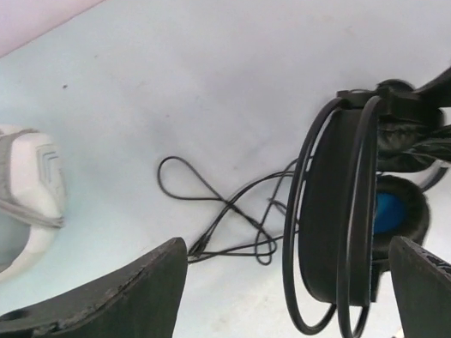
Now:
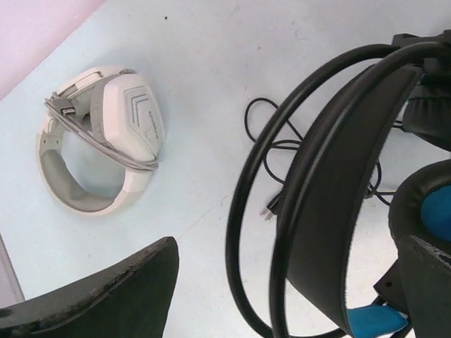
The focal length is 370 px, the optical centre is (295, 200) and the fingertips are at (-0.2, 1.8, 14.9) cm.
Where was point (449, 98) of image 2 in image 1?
[377, 129]
